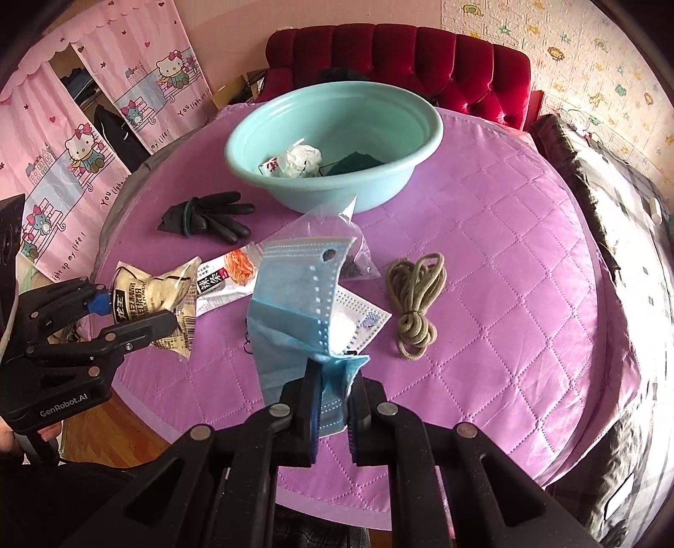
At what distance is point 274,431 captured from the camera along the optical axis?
0.069 m

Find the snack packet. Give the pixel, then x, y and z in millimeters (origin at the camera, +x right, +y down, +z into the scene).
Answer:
(227, 283), at (-117, -11, 271)

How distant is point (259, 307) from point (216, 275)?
185 millimetres

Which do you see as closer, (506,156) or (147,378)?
(147,378)

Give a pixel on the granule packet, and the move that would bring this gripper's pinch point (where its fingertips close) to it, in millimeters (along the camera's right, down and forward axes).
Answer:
(155, 299), offset (-117, -32, 12)

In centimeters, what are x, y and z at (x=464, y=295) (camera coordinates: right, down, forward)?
(13.4, 0.3, 24.0)

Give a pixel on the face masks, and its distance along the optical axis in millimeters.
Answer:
(294, 304), 103 millimeters

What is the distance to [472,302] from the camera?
235 mm

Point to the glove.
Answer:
[206,218]

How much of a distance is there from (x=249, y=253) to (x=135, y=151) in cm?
126.7

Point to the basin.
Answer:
[331, 194]

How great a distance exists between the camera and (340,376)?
0.100 metres

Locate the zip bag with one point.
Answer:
(345, 231)

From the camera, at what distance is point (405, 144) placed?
12.35 inches

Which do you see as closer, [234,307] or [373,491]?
[373,491]

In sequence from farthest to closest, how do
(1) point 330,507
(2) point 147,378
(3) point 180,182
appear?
(3) point 180,182 → (2) point 147,378 → (1) point 330,507

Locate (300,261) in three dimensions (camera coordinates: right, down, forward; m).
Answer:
(-0.013, -0.013, 0.108)

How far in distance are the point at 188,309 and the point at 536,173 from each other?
0.501m

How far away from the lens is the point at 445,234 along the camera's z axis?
0.275 meters

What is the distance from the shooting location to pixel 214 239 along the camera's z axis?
0.330 m

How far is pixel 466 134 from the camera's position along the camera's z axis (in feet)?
1.166

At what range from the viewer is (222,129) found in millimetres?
463

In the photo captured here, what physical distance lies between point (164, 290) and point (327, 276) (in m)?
0.118
